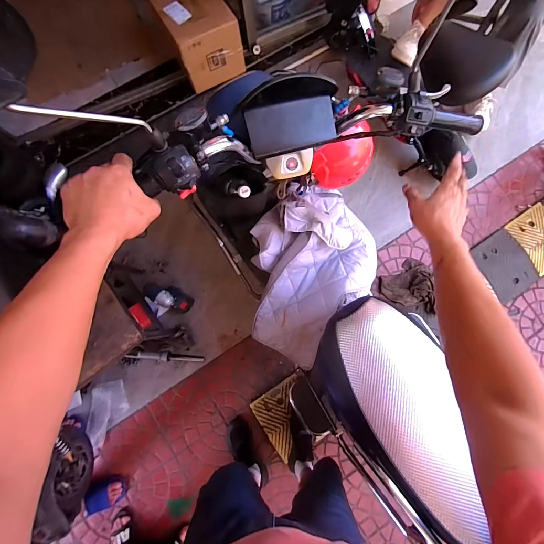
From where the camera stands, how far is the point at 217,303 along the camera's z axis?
1.389 m

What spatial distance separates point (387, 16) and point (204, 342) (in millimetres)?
1961

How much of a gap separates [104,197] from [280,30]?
1635 mm

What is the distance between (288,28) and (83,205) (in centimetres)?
166.2

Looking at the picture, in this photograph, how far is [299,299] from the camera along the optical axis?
0.988 metres

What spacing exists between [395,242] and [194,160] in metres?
1.184

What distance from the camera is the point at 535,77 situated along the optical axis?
57.65 inches

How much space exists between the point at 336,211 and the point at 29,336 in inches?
33.82

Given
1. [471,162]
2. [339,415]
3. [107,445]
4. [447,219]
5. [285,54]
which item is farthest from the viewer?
[285,54]

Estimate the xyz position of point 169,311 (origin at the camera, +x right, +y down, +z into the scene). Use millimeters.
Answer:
(-467, 179, 1387)

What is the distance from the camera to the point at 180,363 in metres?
1.342

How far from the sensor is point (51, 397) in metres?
0.269

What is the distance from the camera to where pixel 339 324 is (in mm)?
762

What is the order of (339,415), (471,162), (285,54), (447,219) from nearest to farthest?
1. (447,219)
2. (339,415)
3. (471,162)
4. (285,54)

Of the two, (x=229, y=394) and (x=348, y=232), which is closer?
(x=348, y=232)

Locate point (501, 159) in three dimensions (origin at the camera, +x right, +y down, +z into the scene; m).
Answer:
(1.172, -0.573, 1.422)

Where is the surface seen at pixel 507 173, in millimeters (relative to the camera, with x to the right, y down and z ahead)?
(1198, -498, 1424)

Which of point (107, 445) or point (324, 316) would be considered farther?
point (107, 445)

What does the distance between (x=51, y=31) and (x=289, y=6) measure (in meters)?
1.210

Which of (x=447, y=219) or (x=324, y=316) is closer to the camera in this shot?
(x=447, y=219)

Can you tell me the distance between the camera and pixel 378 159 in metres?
1.476

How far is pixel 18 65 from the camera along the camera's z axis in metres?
0.254

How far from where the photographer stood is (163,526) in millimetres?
1308
